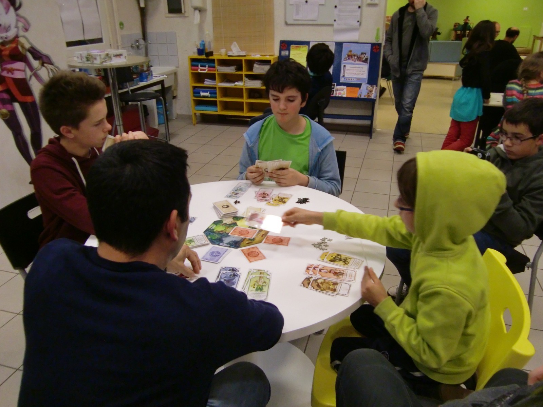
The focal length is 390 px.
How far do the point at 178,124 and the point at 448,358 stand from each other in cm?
575

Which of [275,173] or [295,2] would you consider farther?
[295,2]

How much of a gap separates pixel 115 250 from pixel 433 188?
809 millimetres

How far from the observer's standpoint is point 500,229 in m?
1.85

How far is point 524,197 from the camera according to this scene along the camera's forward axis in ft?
6.02

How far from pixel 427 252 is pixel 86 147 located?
1.55 metres

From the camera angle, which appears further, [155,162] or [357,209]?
[357,209]

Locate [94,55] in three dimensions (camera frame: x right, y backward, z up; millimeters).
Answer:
(-1785, -3896, 1501)

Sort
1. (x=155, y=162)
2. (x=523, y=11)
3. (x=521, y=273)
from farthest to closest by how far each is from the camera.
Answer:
1. (x=523, y=11)
2. (x=521, y=273)
3. (x=155, y=162)

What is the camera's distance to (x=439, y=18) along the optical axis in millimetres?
12617

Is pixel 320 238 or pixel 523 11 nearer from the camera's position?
pixel 320 238

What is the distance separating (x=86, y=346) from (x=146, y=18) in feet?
20.8

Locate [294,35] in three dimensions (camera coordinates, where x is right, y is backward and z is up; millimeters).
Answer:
(330, -5547, 2419)

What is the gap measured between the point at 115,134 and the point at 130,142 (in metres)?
4.11

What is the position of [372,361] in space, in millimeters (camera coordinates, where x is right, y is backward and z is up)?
(290, -1104, -454)

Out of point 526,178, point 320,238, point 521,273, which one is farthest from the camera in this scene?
point 521,273

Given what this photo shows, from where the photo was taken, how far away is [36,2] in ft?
11.2

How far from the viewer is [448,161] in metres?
1.03

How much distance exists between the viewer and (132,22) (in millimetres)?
5762

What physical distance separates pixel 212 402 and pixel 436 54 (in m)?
12.5

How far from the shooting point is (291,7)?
17.7 feet

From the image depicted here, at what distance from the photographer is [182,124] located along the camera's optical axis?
6.21 metres

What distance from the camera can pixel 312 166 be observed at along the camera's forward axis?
2.15 m
